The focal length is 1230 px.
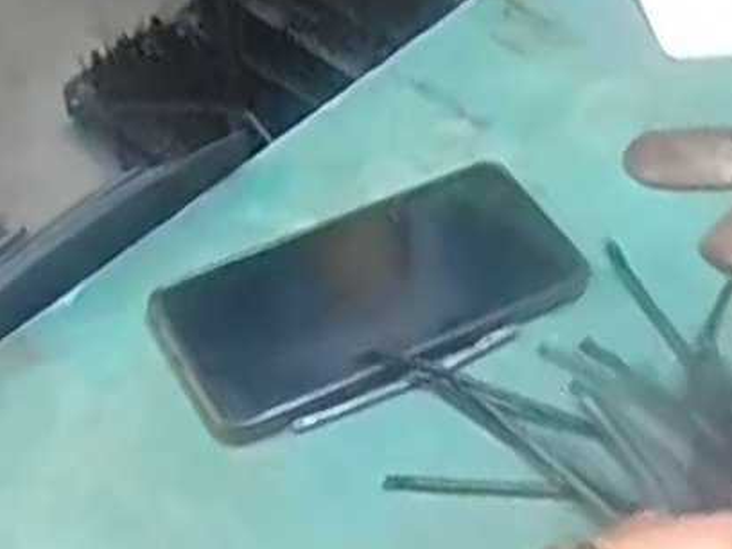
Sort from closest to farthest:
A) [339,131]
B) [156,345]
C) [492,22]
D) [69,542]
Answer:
[69,542] → [156,345] → [339,131] → [492,22]

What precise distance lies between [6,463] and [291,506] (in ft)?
0.326

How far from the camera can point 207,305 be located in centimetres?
47.6

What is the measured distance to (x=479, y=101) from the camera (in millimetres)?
568

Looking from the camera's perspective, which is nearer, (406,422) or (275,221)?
(406,422)

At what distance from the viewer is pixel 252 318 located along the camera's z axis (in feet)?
1.546

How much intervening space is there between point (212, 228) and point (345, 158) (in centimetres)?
6.9

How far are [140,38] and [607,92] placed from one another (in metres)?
0.912

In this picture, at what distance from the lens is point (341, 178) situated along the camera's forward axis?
0.524 metres

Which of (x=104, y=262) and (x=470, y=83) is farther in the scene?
(x=470, y=83)

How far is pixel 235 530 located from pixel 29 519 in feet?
0.227

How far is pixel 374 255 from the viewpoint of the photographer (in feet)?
1.606

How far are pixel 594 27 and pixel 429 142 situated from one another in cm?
12.1

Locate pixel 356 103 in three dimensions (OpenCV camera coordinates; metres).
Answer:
(-0.004, -0.077, 0.553)

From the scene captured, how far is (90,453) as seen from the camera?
0.427m

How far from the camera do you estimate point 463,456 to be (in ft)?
1.452

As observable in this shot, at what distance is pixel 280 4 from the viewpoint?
4.608ft

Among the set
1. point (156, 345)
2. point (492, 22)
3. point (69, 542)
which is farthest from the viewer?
point (492, 22)

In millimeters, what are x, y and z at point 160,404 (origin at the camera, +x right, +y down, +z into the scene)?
(-75, 47, 445)

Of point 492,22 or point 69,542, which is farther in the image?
point 492,22

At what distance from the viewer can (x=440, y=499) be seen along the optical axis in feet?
1.422

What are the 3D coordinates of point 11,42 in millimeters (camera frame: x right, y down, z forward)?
(-425, -278, 1478)

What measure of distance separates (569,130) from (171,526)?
268 millimetres
